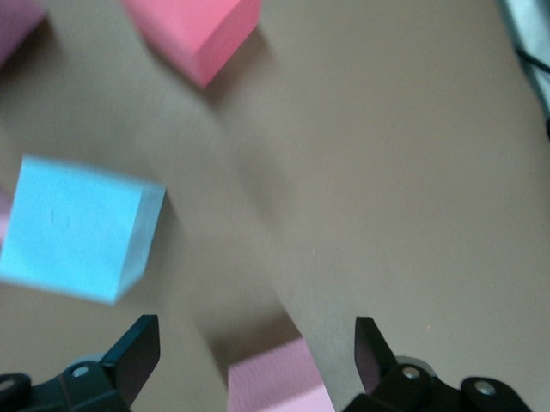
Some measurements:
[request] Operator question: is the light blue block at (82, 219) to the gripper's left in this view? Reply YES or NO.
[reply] YES
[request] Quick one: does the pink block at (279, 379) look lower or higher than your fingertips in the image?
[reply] Lower
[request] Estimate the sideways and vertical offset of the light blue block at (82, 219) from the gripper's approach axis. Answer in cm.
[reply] Left: 9.0 cm / up: 5.7 cm
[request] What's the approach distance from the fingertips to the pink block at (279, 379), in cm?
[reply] 4.4 cm
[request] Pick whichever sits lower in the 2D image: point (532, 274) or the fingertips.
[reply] The fingertips
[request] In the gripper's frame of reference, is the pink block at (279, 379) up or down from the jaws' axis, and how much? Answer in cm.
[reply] Down: 5.1 cm
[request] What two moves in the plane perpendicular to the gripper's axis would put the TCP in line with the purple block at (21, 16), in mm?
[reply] Left: 145 mm / up: 175 mm
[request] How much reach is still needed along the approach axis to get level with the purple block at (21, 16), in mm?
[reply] 52 mm
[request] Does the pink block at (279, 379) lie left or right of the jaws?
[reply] Right
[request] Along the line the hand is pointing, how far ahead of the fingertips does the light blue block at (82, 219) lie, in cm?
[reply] 1.1 cm
